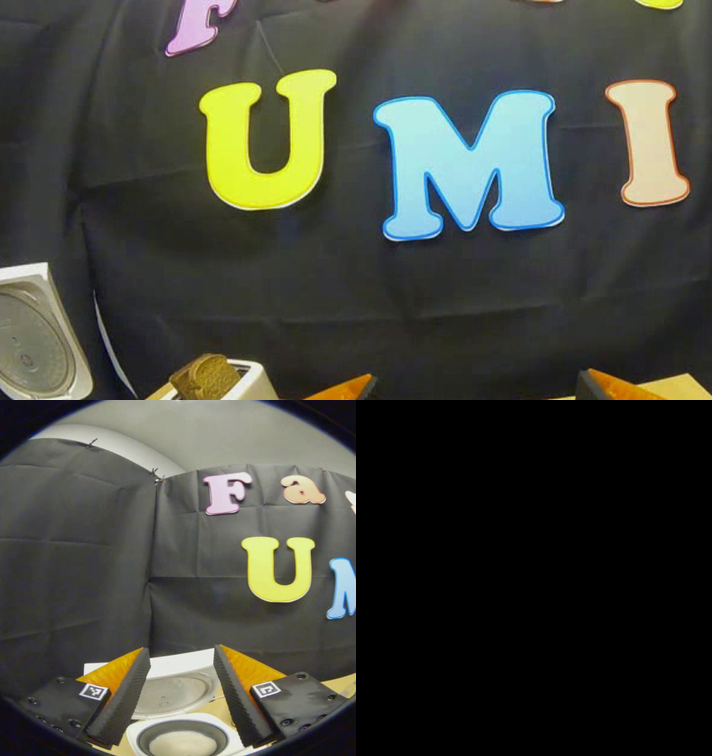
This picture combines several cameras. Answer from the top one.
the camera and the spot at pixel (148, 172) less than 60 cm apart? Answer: No.
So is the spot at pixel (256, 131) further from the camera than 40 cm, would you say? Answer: Yes.
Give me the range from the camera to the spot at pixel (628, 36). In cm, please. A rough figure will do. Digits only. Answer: 60
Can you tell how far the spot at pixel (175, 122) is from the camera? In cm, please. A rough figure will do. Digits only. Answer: 86
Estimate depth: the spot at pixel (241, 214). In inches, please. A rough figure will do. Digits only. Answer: 32
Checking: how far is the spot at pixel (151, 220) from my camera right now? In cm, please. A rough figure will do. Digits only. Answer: 87
